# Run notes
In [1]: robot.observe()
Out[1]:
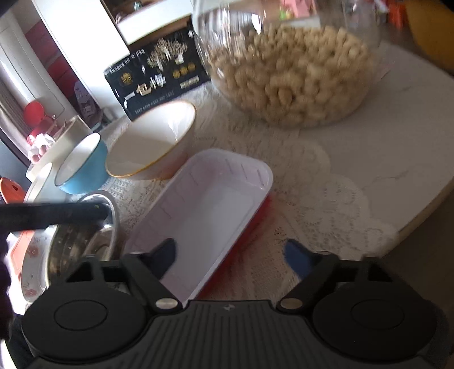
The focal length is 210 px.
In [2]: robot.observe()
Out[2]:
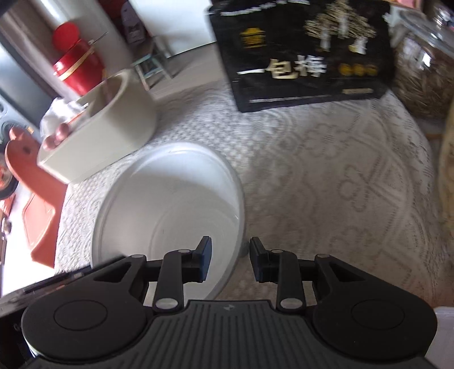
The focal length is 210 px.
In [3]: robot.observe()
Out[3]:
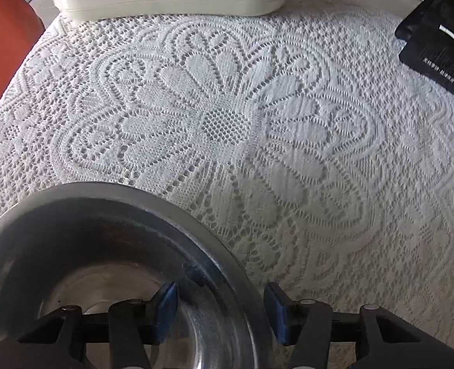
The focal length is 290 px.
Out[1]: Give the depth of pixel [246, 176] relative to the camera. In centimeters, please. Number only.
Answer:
25.1
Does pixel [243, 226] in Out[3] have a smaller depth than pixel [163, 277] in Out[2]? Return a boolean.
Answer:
false
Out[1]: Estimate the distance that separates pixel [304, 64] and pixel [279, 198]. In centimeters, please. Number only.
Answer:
15.3
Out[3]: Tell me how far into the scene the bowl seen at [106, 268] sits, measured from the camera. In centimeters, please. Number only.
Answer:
14.5
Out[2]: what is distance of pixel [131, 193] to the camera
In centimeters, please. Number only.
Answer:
16.8
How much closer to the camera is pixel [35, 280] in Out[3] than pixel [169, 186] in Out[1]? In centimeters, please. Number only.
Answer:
11.7
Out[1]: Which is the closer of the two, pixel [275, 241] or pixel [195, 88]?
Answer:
pixel [275, 241]
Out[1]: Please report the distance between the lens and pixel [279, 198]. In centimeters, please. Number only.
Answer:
23.0
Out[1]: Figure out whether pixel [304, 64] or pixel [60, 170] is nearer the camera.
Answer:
pixel [304, 64]
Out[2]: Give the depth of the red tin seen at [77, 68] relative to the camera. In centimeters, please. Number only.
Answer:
76.7
